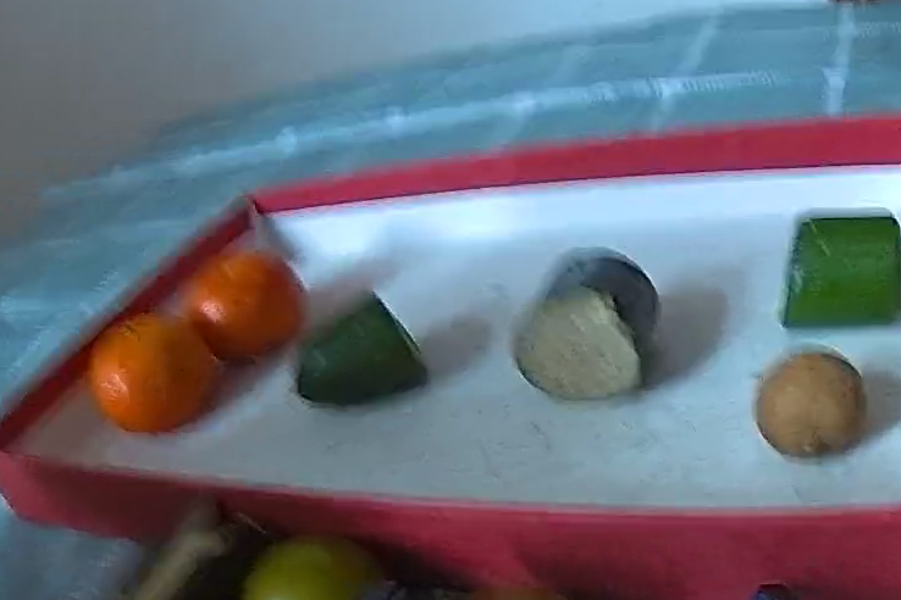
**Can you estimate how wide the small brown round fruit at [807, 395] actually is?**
Looks like 25 mm.

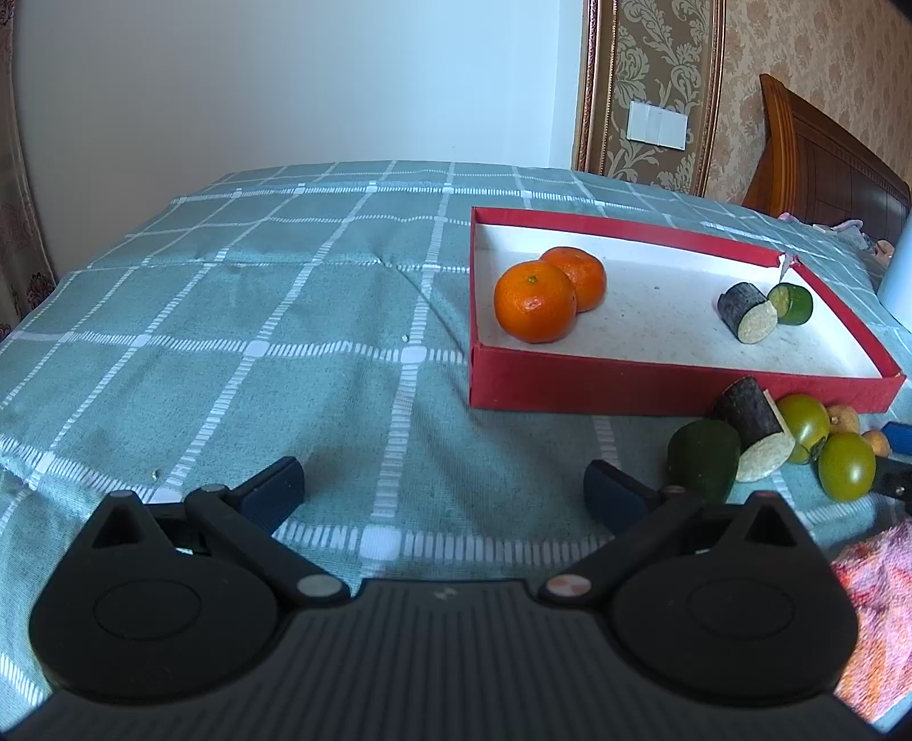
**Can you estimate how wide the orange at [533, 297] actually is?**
Looks like 43 mm.

